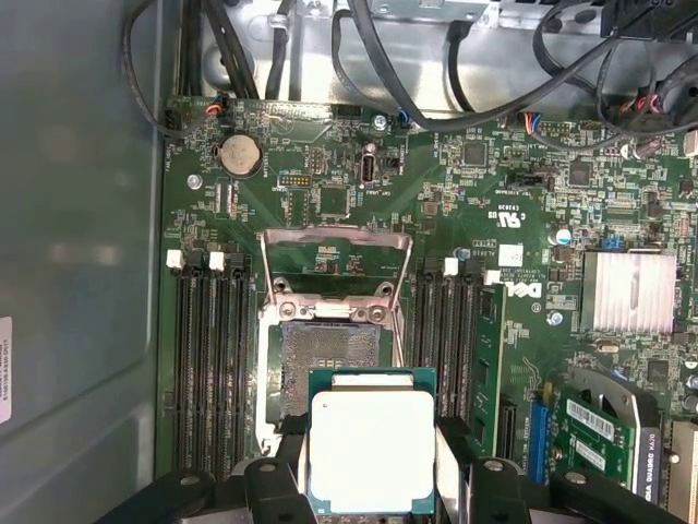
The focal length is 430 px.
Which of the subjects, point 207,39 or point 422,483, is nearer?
point 422,483

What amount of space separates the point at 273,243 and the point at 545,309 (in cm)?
15.3

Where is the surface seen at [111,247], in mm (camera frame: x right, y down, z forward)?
(-101, -9, 182)

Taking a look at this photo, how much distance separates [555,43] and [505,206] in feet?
0.338

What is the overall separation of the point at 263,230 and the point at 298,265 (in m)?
0.026

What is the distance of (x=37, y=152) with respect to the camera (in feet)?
0.436

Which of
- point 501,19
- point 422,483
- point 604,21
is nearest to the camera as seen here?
point 422,483

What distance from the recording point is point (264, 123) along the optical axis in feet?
0.745

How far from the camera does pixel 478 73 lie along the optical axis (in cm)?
24.3

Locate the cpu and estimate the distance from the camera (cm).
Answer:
(371, 442), 14.3 cm

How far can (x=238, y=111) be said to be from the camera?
22.6 cm

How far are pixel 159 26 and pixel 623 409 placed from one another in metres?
0.277

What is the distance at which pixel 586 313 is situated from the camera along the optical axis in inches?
9.13

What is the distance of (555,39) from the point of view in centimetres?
24.6

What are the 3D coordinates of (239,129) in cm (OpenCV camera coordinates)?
(-5.8, -7.3, 22.7)

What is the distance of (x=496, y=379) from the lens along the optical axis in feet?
0.668

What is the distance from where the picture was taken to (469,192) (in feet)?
0.763

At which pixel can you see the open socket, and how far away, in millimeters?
(327, 355), 229 millimeters

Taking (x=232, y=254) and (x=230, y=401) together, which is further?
(x=230, y=401)
